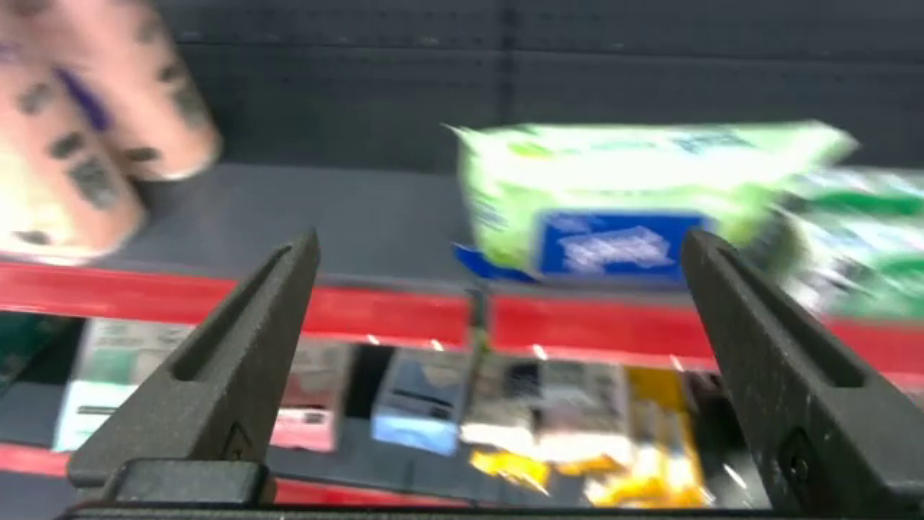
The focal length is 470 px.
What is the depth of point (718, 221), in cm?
27.7
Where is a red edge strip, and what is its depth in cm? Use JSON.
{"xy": [23, 460], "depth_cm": 68.9}
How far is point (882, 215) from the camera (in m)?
0.31
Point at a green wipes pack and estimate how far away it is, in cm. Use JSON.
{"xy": [585, 194], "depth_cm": 26.5}
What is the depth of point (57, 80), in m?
0.32
